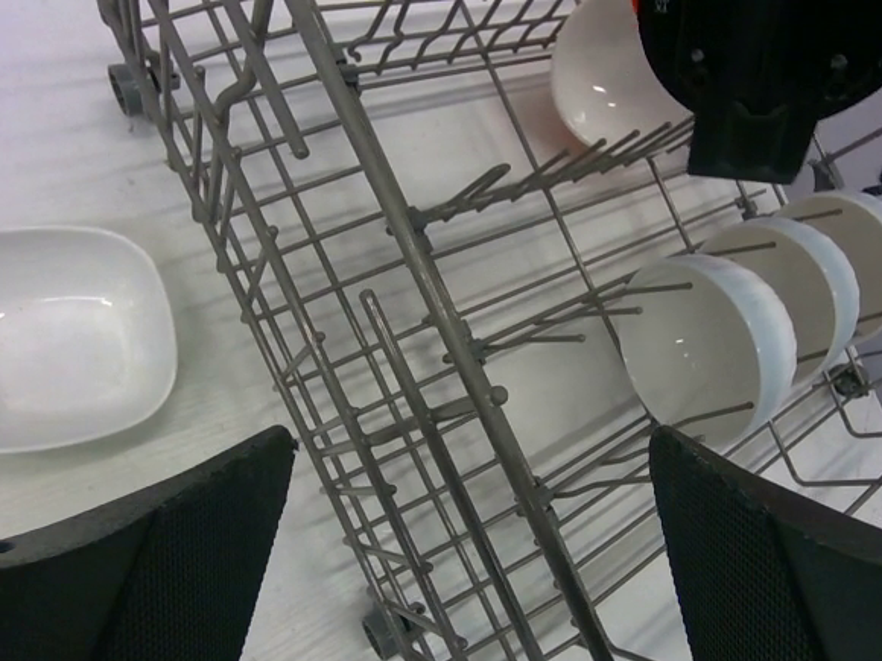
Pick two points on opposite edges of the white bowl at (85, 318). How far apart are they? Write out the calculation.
Physical size: about 10.0 cm
Edge pixels: (88, 228), (88, 439)
Size in the image = 439 - 228 = 211 px
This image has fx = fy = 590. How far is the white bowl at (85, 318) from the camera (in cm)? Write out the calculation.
Distance from the camera = focal length * physical size / size in the image = 590 * 10.0 / 211 = 28.0 cm
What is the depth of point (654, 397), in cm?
40.7
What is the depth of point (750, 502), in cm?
9.6
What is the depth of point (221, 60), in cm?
36.3
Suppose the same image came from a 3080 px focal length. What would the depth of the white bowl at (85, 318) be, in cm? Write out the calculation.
Distance from the camera = focal length * physical size / size in the image = 3080 * 10.0 / 211 = 146.0 cm
